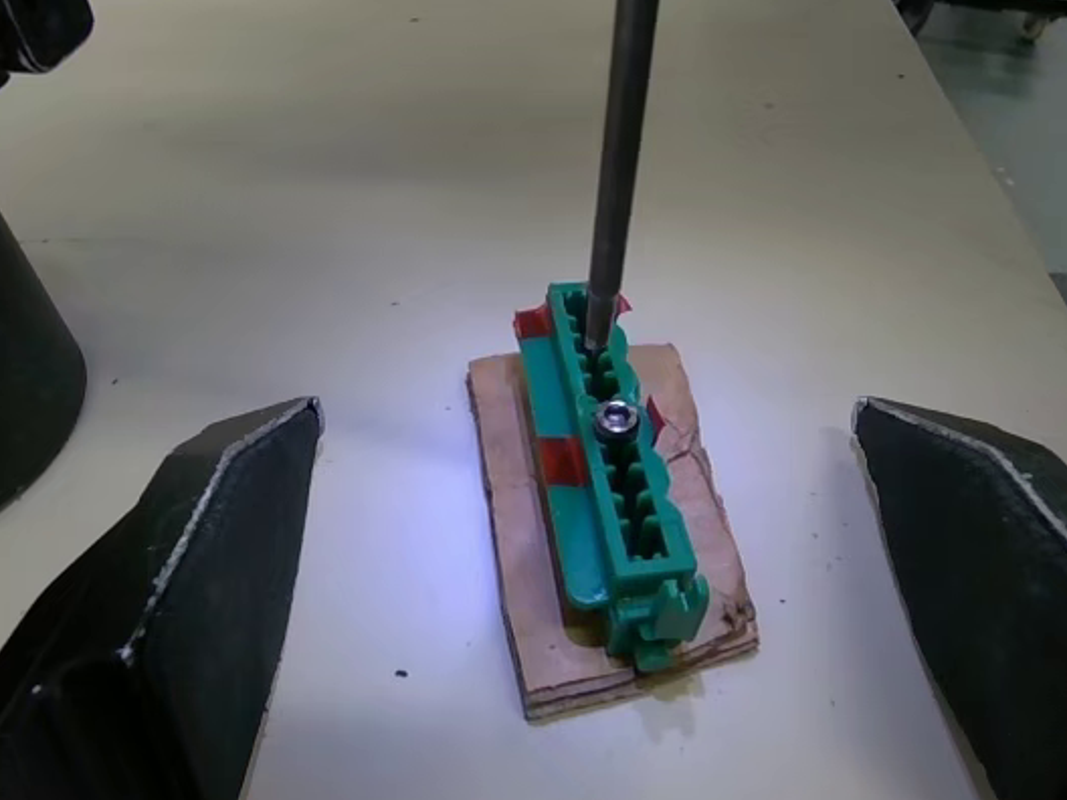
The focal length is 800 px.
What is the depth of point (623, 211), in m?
0.079
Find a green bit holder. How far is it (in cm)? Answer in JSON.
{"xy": [623, 550], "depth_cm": 8.3}
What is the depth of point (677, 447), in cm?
10.3
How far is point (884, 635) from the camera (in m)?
0.090
